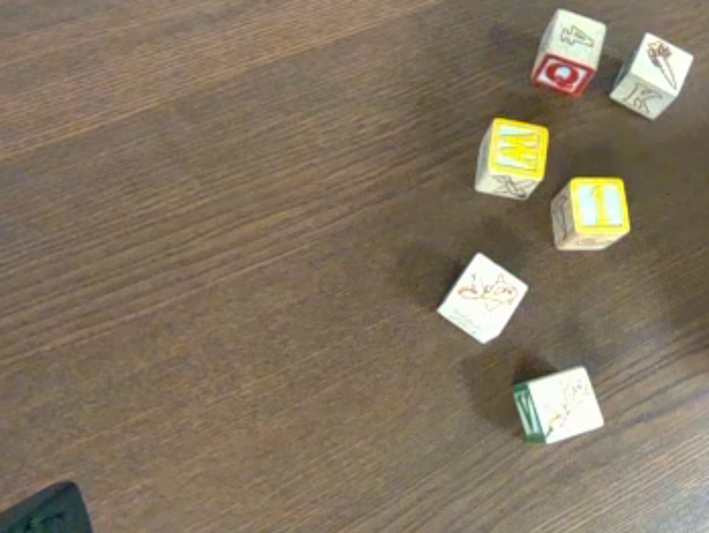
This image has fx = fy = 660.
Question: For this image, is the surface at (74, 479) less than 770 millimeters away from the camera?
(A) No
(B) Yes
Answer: (B) Yes

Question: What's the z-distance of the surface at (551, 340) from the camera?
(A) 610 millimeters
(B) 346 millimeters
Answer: (B) 346 millimeters

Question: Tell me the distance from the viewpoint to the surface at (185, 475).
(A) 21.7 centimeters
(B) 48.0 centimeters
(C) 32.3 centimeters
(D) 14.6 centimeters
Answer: (C) 32.3 centimeters

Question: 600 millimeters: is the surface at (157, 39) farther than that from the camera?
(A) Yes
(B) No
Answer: (B) No

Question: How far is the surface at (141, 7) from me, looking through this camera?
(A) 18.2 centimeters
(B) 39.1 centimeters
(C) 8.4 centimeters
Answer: (B) 39.1 centimeters

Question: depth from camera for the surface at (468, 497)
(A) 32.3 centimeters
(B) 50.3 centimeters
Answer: (A) 32.3 centimeters

